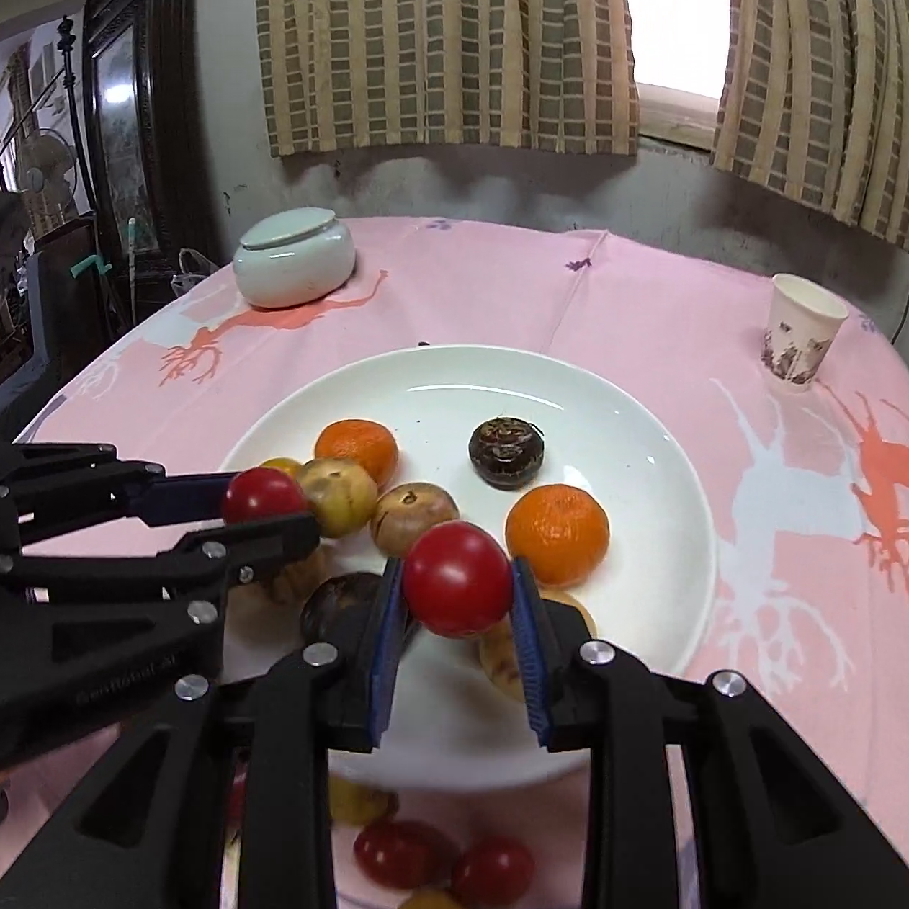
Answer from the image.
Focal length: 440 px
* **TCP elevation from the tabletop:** 73 mm.
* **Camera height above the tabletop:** 194 mm.
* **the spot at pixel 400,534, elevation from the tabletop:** 33 mm.
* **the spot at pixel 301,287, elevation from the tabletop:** 16 mm.
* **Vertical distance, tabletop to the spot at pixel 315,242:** 56 mm.
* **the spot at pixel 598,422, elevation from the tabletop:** 15 mm.
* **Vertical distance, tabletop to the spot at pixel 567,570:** 30 mm.
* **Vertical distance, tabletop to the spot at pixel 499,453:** 24 mm.
